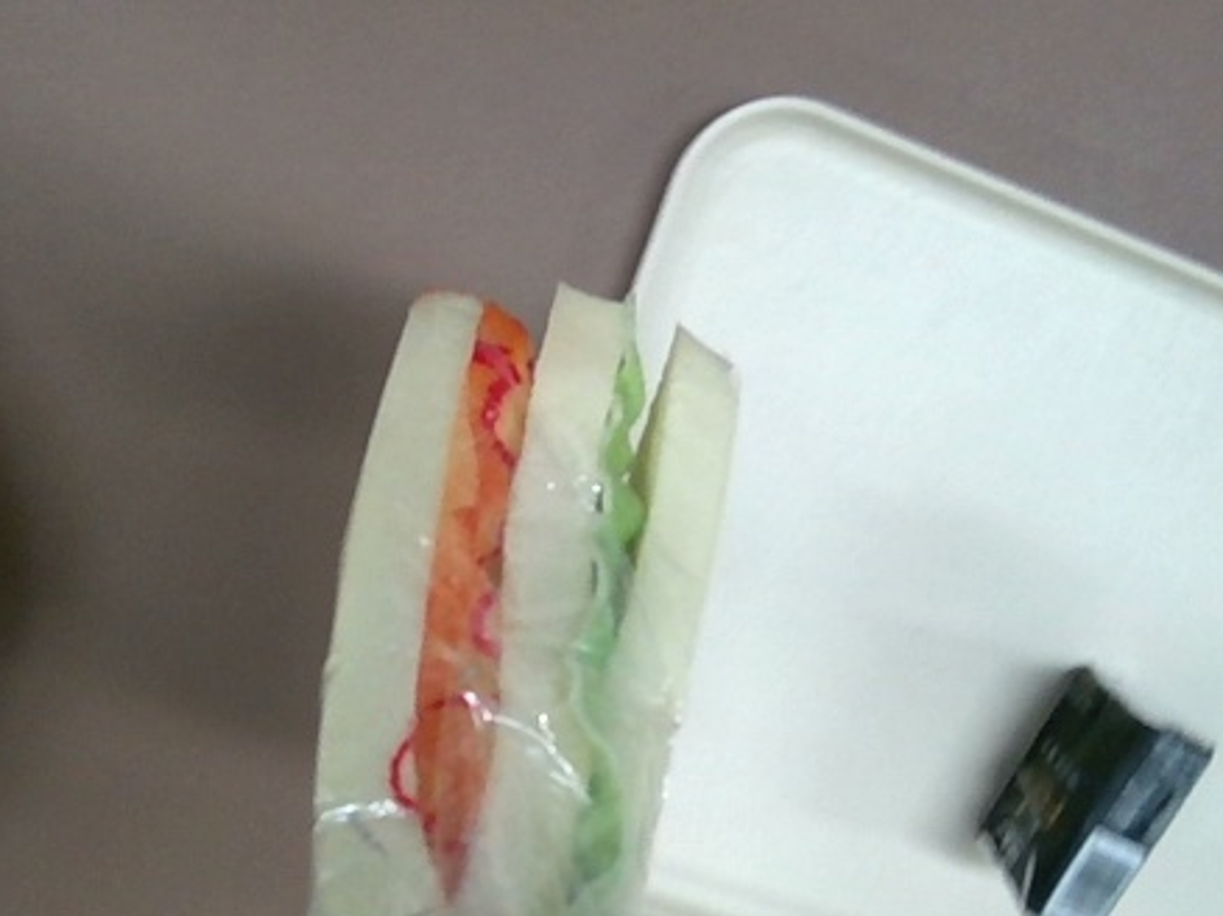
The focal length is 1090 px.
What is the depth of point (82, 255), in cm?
32.7
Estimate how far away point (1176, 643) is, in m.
0.371
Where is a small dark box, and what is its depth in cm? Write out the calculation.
Pixel: (1098, 786)
Edges: (1022, 902), (1137, 721)
Size in pixels = √((1137 - 1022)² + (902 - 721)²) = 214 px
Real size ≈ 6.7 cm
Distance from the camera = focal length · real size / size in pixels = 1090 · 6.7 / 214 = 34.1 cm
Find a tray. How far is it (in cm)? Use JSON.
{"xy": [1042, 448], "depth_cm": 35.2}
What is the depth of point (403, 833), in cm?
12.8
